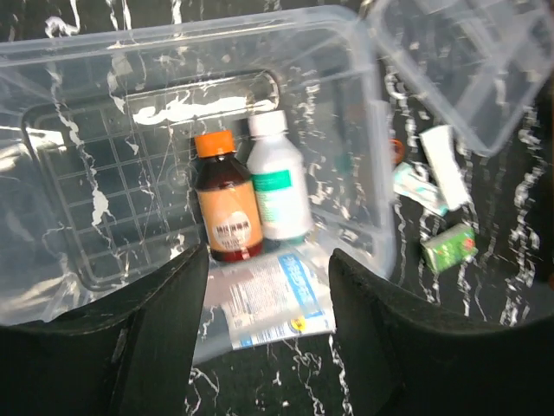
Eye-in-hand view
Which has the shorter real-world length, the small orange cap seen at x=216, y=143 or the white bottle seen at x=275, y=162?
The small orange cap
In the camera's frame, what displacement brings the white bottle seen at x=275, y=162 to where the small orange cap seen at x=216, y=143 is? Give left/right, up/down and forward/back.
4.3cm to the left; 1.2cm up; 1.1cm back
